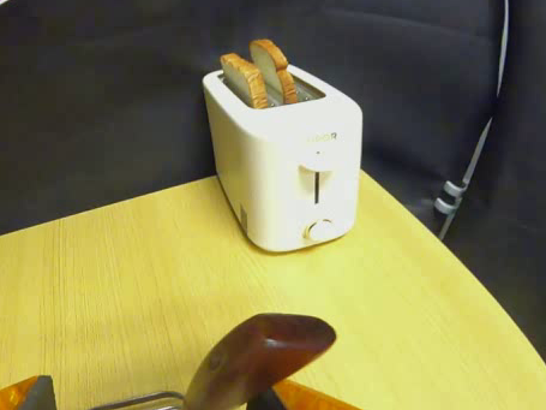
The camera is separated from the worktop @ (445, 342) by 32.3 centimetres.
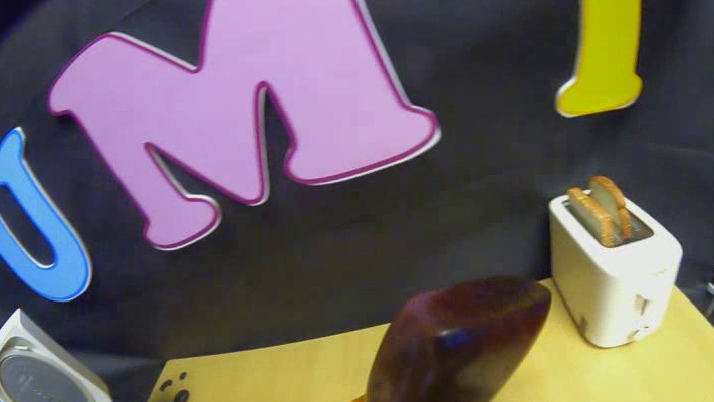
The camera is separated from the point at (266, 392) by 46.1 centimetres.
